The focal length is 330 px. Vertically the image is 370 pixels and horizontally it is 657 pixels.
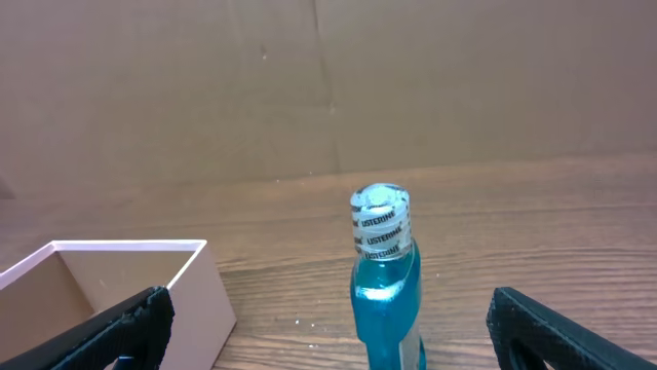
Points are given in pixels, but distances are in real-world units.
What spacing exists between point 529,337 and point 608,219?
430mm

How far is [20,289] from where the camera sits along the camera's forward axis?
1.019 feet

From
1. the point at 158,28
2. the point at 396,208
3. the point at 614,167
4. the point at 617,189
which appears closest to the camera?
the point at 396,208

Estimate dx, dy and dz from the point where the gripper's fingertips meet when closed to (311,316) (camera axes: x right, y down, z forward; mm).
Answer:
(-14, 98, 239)

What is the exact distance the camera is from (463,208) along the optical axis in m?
0.465

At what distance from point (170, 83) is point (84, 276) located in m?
0.380

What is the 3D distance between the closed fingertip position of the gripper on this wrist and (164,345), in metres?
0.046

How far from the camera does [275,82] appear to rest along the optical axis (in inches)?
22.77

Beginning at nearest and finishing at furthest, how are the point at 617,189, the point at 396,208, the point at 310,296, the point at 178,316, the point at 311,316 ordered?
1. the point at 396,208
2. the point at 178,316
3. the point at 311,316
4. the point at 310,296
5. the point at 617,189

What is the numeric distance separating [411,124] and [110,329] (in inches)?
21.89

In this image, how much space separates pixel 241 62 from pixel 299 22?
0.396 ft

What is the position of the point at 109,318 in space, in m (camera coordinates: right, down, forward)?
(-0.048, 0.030, 0.073)

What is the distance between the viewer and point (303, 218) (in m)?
0.511

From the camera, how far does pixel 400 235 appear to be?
0.519 ft

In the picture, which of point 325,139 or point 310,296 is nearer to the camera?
point 310,296

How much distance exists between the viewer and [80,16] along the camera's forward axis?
0.578 meters

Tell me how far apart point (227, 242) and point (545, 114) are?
0.536m

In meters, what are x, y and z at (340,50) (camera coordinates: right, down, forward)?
(0.024, -0.215, 0.538)

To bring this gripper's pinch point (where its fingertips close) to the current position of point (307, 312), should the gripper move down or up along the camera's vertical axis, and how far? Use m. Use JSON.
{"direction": "down", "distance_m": 0.097}

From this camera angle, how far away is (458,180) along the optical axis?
538mm

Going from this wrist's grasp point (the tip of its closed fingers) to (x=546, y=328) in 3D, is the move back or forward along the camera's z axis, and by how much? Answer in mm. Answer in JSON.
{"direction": "back", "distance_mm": 25}

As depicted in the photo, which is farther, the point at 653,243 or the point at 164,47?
the point at 164,47

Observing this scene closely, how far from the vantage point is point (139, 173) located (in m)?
0.714

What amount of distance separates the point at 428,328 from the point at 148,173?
2.115 feet

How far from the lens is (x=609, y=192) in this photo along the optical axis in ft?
1.449

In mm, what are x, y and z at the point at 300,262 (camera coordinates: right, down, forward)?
(-31, 98, 415)
